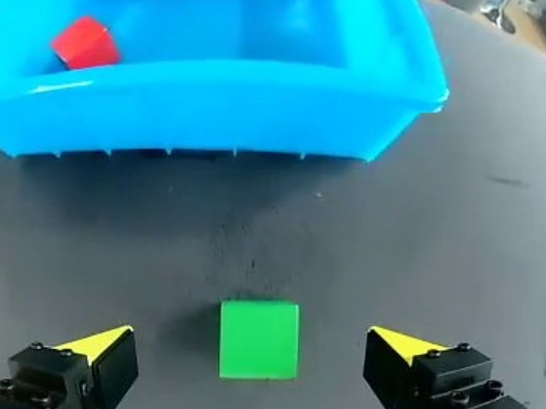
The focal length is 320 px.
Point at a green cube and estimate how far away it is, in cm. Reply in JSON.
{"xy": [259, 337], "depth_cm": 11.5}
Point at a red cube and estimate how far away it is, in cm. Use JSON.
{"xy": [84, 42], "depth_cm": 13.8}
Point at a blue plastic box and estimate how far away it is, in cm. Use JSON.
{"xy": [205, 112], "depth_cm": 11.9}
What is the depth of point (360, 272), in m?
0.15
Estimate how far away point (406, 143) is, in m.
0.17
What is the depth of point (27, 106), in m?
0.10
